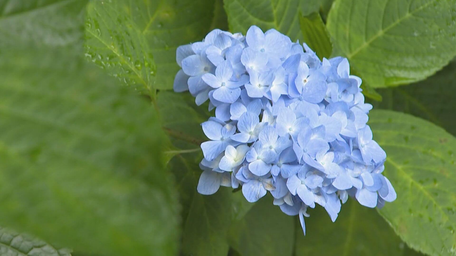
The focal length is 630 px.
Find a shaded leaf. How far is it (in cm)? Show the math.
Pixel: (316, 34)
Opposite edges: (307, 15), (327, 57)
Size in the image = sqrt((327 - 307)^2 + (57 - 15)^2) = 47 px
Real size: about 3.5 cm
Depth = focal length * real size / size in the image = 630 * 3.5 / 47 = 46.9 cm
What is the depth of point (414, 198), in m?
0.490
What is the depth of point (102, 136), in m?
0.268
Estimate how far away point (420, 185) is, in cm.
49.4
